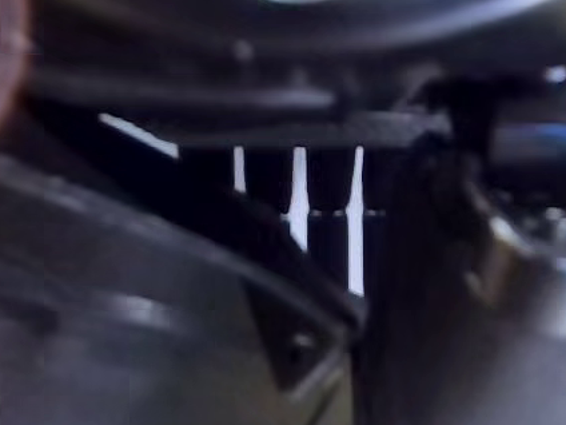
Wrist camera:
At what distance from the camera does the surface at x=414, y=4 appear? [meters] 0.045 m.
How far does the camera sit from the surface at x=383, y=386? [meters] 0.065 m.
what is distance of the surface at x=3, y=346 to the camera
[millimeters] 76 mm.
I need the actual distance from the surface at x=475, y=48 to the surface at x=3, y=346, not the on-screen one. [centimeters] 9.1 cm.
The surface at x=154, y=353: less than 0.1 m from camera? Yep.
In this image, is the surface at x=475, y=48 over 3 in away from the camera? Nope.
